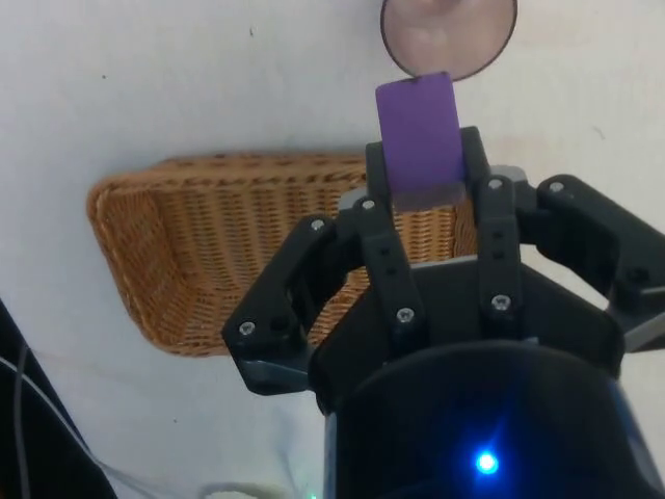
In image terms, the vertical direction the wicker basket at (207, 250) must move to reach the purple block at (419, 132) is up.
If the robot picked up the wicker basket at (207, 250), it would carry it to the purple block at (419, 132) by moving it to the right in the frame.
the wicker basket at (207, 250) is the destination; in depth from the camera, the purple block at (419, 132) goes farther
